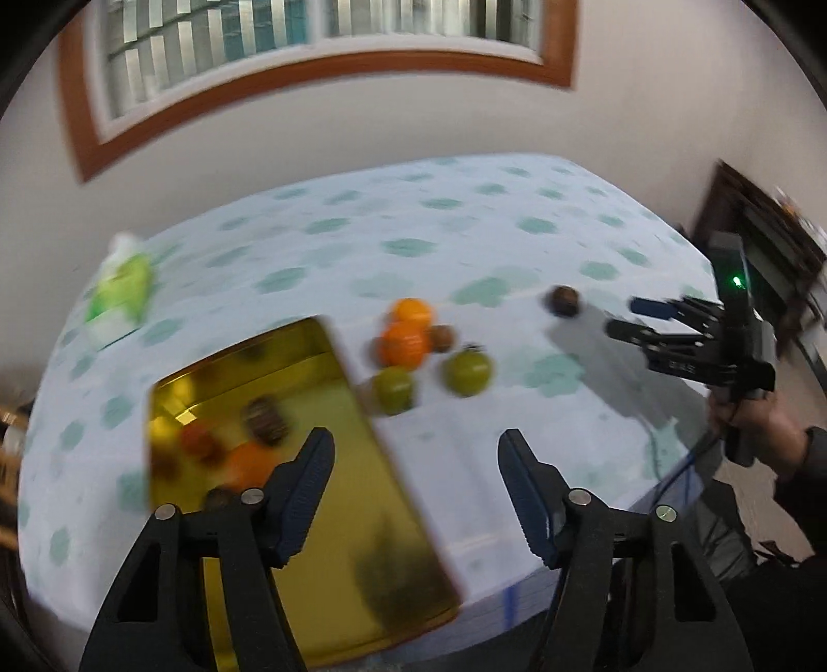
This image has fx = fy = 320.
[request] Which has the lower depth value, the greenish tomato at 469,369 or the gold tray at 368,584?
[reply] The gold tray.
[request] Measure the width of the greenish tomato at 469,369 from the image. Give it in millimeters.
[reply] 39 mm.
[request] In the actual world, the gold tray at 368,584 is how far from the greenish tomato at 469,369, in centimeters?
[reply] 17.2 cm.
